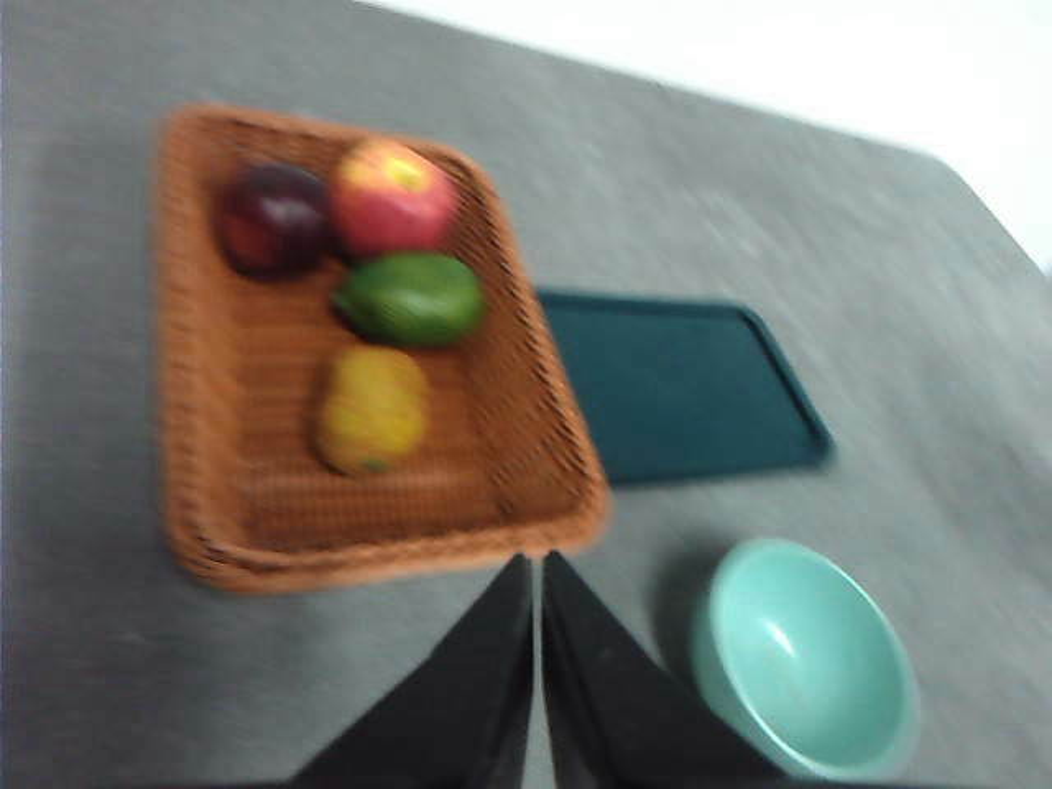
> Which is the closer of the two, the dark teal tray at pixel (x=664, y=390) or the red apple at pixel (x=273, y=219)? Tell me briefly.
The red apple is closer.
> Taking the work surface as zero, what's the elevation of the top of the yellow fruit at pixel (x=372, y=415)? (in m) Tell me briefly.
It reaches 0.060 m.
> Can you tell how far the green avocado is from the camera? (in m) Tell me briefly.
It's about 0.406 m away.
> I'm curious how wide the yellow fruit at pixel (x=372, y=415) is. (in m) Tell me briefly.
Best guess: 0.049 m.
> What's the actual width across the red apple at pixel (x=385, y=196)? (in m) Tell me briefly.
Close to 0.070 m.
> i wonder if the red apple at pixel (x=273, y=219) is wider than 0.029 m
yes
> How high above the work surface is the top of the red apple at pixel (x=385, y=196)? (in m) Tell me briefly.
Its top is 0.082 m up.
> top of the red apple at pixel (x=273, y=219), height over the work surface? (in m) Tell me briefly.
It reaches 0.073 m.
